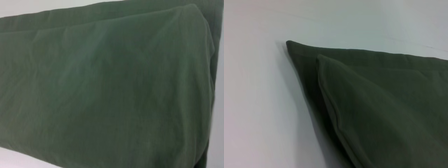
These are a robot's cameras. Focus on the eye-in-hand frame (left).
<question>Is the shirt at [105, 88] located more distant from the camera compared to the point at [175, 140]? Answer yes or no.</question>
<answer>Yes</answer>
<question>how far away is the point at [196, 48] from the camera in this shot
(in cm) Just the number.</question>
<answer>23.3</answer>
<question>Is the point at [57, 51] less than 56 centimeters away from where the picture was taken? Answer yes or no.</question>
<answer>Yes</answer>
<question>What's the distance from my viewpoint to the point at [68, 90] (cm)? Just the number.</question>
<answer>28.2</answer>
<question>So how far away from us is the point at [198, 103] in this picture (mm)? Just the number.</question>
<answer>211</answer>
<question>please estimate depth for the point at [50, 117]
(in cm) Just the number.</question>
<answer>27.6</answer>
